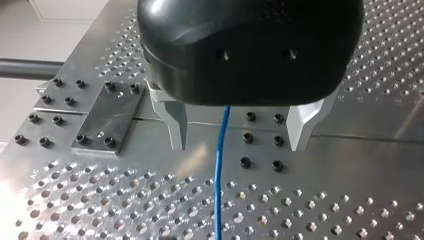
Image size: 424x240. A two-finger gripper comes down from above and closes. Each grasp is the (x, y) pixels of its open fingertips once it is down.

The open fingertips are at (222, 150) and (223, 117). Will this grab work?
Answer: No

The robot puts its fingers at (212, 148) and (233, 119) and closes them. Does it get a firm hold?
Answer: No

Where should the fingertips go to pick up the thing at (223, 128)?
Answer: [[205, 159], [234, 161]]

